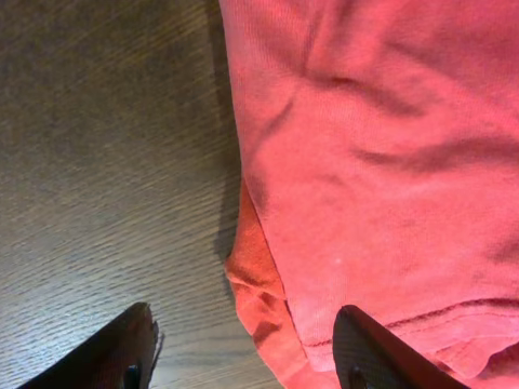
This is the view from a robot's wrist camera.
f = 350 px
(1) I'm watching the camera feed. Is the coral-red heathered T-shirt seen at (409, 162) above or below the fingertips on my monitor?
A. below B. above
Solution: B
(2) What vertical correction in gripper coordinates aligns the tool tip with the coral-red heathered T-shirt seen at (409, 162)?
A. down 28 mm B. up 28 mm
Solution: B
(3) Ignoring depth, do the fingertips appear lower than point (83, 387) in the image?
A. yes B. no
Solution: B
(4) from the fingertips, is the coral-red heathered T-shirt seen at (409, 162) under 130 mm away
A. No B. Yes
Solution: B
